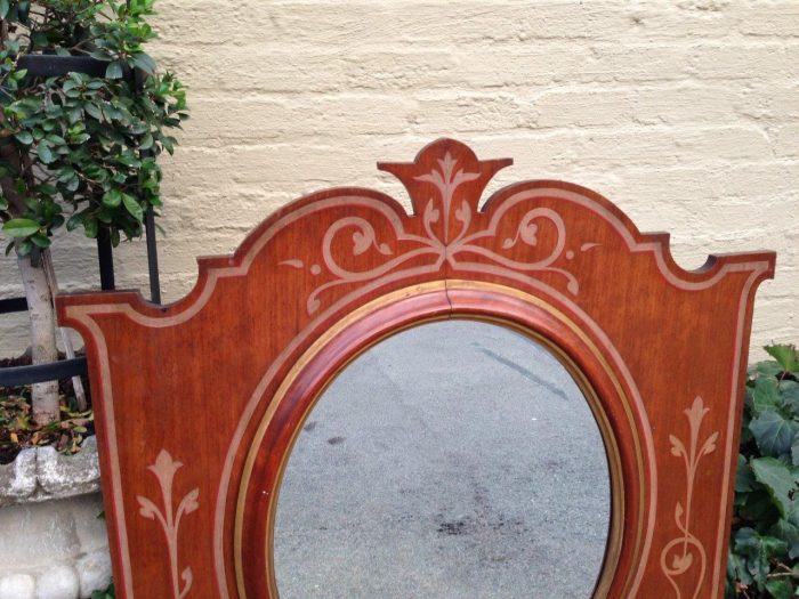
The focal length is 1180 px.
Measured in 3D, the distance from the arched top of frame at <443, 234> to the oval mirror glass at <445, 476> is 0.26 m.
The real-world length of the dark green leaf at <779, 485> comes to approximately 0.09 m.
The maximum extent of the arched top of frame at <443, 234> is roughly 0.58 m.
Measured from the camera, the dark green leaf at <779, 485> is 1.36 m away.
